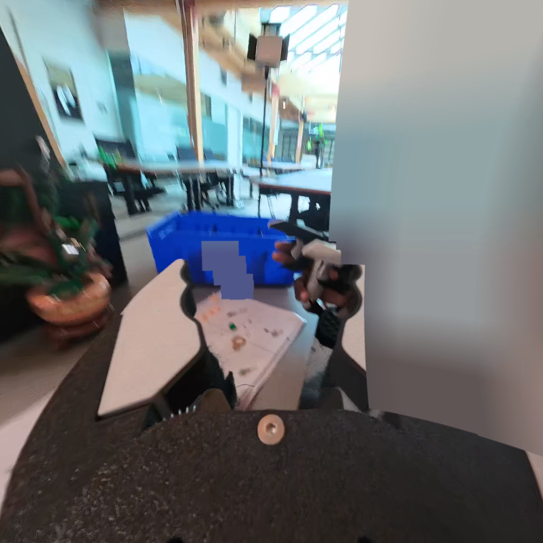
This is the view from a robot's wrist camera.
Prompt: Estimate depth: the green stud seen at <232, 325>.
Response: 36.2 cm

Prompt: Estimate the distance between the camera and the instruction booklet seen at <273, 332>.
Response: 35.8 cm

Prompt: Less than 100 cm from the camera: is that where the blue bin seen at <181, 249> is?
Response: yes

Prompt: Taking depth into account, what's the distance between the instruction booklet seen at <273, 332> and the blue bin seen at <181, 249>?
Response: 22.4 cm

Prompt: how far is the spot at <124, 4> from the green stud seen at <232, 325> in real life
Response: 626.1 cm

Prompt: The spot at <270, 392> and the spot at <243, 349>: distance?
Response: 7.5 cm

